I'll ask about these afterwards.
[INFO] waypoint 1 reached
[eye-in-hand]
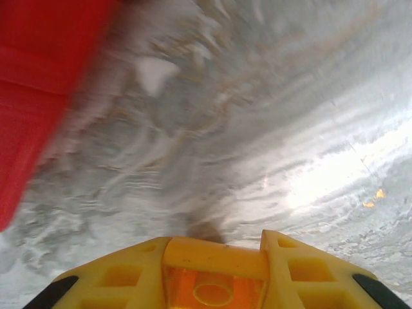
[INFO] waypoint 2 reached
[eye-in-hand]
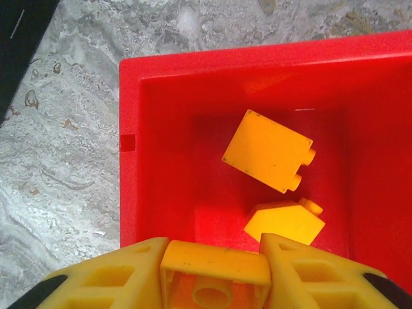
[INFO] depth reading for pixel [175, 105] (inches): 5.2
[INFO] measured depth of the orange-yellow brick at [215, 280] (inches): 2.9
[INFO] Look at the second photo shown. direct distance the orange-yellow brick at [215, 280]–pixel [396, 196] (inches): 3.3
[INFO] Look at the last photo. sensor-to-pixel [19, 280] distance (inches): 8.0
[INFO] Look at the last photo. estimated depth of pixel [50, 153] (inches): 7.9
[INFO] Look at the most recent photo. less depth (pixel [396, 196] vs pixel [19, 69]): pixel [396, 196]
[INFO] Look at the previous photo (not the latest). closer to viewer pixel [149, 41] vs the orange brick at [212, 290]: orange brick at [212, 290]
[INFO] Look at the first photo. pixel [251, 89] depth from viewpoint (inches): 4.7
